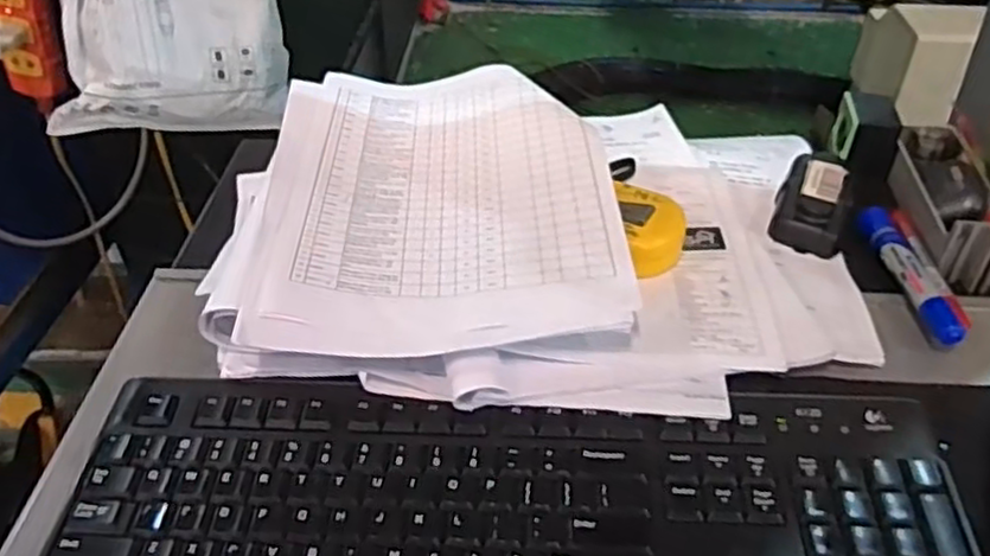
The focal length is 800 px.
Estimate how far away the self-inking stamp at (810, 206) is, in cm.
57.9
